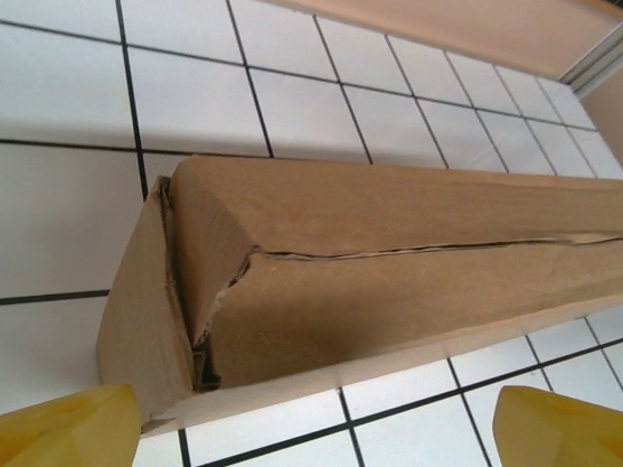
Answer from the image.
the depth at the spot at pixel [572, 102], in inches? The depth is 27.8 in.
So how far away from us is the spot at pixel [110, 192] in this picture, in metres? Roughly 0.273 m.
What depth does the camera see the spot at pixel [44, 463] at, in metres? Somewhere near 0.062 m.
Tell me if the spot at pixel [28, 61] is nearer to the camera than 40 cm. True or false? True
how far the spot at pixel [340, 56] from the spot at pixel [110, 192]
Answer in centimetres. The distance is about 29.1 cm.
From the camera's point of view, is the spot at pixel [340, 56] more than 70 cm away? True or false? False
